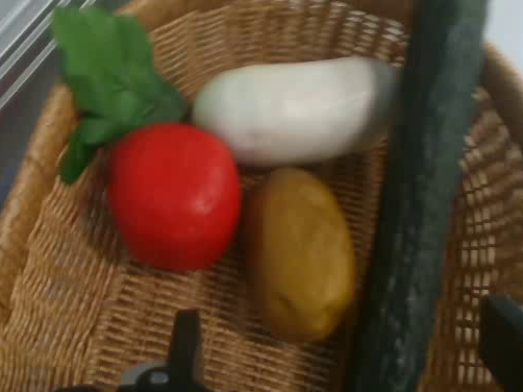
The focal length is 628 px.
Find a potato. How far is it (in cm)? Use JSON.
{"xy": [300, 253], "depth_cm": 29.9}
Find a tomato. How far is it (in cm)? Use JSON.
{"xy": [175, 196], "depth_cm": 29.9}
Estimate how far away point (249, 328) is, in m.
0.342
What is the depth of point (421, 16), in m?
0.317
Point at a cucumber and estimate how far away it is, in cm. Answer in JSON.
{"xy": [424, 196], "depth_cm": 30.4}
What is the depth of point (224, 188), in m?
0.310
